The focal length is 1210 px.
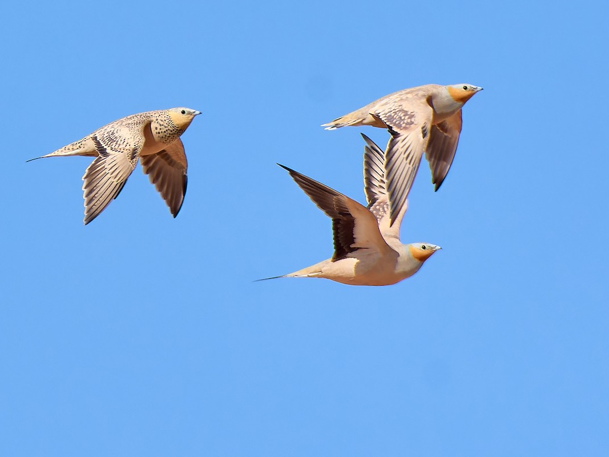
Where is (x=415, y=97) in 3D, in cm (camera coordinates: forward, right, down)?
(1764, 161, -190)

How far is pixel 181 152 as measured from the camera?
2011 cm

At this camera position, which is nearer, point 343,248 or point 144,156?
point 343,248

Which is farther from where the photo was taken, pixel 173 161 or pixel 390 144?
pixel 173 161

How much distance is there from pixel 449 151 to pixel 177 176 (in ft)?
14.9

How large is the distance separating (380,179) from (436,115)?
135 cm

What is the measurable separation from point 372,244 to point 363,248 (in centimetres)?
14

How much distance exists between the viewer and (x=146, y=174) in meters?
20.2

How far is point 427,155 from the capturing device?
63.8 ft

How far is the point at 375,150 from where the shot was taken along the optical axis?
19259 millimetres

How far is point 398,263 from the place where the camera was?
656 inches

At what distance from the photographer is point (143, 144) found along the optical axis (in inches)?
702

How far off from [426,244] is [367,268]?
1.06 metres

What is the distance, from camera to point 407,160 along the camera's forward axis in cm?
1629

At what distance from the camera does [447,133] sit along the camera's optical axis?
19674 mm

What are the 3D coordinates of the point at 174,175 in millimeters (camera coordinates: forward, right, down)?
(20235, -2170, -894)

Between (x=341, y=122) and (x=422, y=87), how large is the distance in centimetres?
138

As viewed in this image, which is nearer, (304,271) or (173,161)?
(304,271)

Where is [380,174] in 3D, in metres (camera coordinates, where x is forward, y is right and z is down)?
(19.01, 1.20, -0.85)

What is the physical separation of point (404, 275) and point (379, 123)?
2.41 metres

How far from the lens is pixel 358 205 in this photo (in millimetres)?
15865
